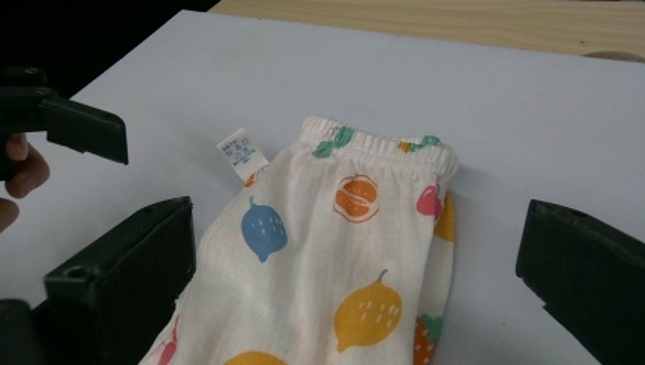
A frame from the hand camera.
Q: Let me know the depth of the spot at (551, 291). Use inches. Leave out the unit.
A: 3.1
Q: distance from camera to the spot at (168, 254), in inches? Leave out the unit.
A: 2.7
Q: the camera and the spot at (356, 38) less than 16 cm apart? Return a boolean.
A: false
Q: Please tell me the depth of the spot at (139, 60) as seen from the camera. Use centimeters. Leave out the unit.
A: 46.9
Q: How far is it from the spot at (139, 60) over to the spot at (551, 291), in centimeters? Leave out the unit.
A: 54.1
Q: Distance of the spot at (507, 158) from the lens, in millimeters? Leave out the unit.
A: 182
